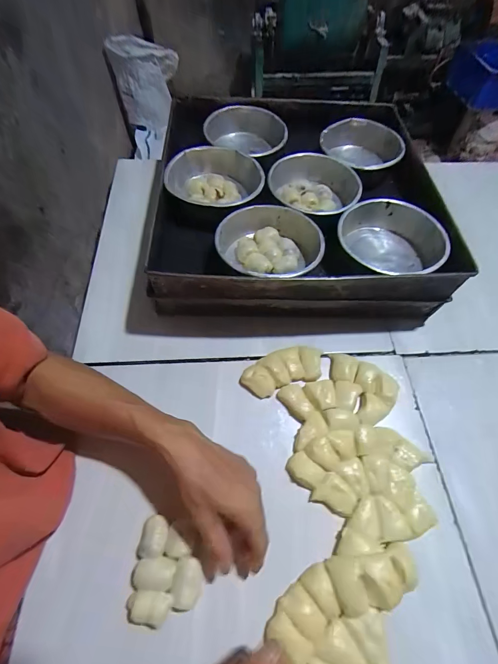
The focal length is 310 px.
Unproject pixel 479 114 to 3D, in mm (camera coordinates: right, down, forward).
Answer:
(1487, -1401, 2017)

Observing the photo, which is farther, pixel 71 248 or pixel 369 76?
pixel 369 76

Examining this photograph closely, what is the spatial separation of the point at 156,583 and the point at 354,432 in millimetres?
284

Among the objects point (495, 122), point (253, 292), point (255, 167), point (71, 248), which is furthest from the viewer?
point (495, 122)

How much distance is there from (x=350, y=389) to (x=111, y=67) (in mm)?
1962

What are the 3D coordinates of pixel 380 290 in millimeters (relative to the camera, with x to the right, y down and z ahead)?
(188, -60, 447)

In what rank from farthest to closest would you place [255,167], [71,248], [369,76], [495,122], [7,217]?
1. [369,76]
2. [495,122]
3. [71,248]
4. [7,217]
5. [255,167]

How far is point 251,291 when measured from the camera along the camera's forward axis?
437mm

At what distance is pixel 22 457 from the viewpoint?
34.5cm

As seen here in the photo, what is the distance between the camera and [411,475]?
1.293ft

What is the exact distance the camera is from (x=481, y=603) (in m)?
0.34

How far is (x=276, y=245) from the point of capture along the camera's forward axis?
478 millimetres

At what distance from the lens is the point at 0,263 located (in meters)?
0.84

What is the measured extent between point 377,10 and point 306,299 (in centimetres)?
226.0

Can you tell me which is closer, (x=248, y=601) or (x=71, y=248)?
(x=248, y=601)

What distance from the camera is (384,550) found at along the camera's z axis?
0.35 m

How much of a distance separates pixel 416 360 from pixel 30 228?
104.3cm

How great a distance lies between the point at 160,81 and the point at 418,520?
1952 mm

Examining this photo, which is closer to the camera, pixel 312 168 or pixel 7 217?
pixel 312 168

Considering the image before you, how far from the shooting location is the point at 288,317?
0.51 meters

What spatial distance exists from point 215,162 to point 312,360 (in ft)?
1.35

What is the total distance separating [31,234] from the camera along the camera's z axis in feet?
2.99

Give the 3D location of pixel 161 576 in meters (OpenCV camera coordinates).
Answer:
(-0.093, 0.259, 0.332)
